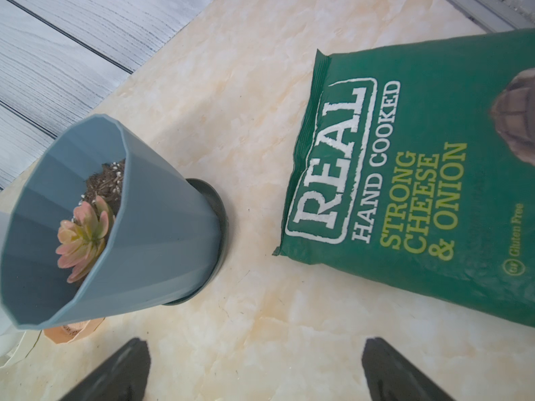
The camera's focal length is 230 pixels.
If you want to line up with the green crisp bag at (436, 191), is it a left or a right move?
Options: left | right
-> right
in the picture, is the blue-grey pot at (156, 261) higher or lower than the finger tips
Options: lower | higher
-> higher
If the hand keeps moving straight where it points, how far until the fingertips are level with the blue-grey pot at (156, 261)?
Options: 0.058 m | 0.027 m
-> 0.058 m
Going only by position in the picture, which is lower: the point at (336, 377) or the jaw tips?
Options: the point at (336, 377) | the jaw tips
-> the point at (336, 377)
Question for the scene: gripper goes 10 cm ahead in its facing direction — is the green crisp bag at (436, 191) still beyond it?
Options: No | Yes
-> No
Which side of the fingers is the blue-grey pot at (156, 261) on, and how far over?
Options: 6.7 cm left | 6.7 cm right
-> 6.7 cm left
